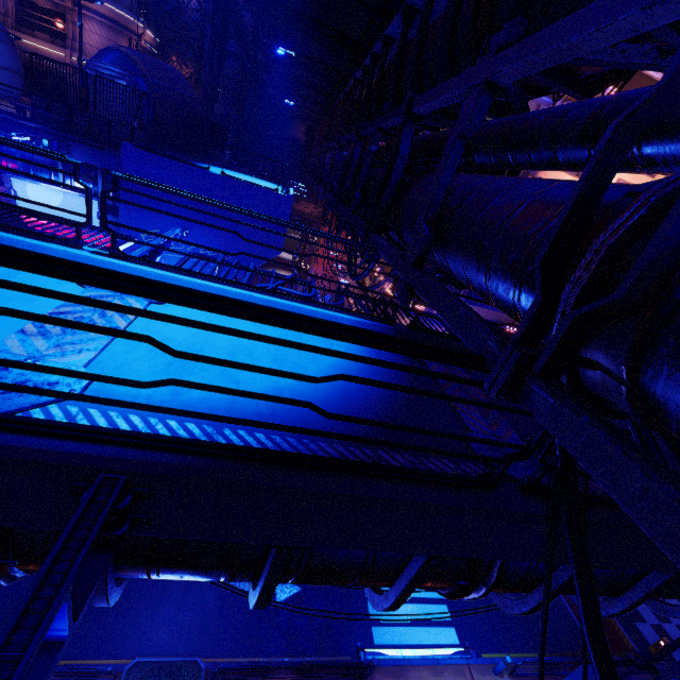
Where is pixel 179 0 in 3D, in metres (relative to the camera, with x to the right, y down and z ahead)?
(-16.48, -34.76, 34.81)

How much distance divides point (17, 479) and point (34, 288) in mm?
1271

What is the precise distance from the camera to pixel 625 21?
6.61 ft

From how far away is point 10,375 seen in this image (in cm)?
283

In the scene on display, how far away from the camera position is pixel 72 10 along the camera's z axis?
28.7 m

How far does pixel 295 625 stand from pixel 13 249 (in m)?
15.8

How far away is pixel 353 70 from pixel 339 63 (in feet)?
2.95

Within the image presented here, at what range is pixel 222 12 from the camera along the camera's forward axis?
397 inches

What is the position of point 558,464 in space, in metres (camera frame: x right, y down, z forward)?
(1.83, 1.04, 2.85)

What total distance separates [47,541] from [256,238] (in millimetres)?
15160

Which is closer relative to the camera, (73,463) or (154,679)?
(73,463)

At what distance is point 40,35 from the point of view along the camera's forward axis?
2927 cm

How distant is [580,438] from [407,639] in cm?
1655

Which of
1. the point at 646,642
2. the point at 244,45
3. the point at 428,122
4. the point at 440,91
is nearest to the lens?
the point at 440,91

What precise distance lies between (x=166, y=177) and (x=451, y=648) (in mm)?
22969

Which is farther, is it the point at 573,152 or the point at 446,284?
the point at 446,284

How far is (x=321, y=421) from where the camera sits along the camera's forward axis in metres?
3.56

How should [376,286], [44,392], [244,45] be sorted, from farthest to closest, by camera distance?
[244,45], [376,286], [44,392]

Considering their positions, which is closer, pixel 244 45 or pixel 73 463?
pixel 73 463

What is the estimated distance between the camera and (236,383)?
370 cm

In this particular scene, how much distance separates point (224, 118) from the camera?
3741 cm

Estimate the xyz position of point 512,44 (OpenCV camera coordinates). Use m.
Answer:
(1.69, -2.89, 3.32)

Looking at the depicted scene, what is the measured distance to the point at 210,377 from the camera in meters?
3.65
